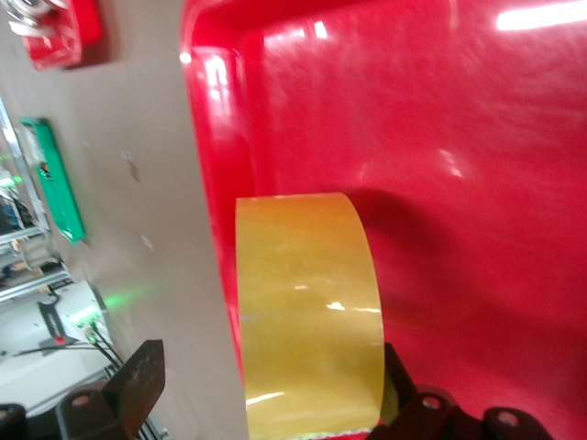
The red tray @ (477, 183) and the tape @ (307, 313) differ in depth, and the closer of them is the tape.
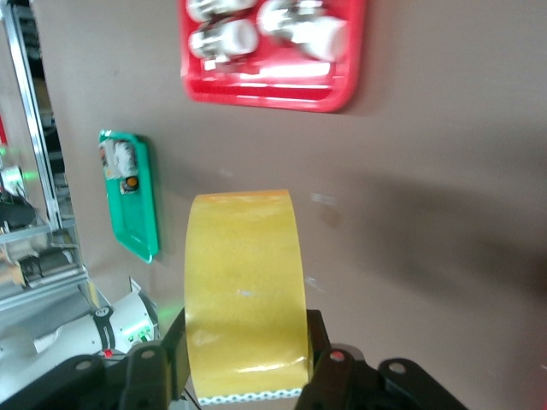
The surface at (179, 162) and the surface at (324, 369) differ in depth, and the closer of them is the surface at (324, 369).
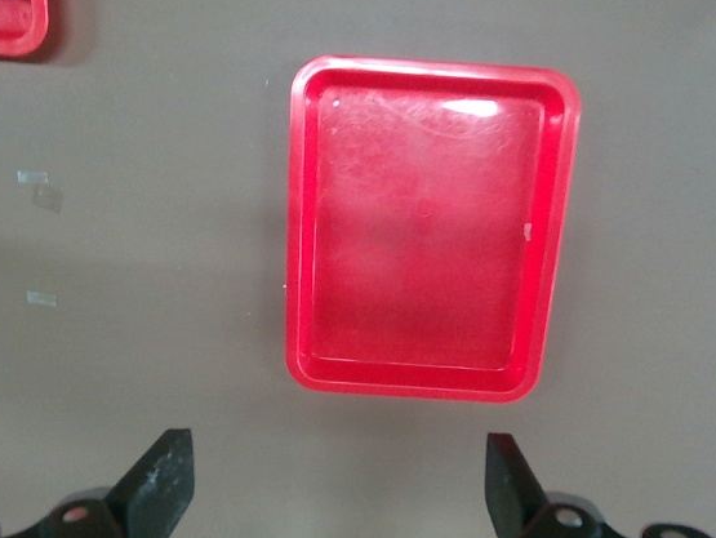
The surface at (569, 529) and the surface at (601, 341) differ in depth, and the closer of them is the surface at (569, 529).
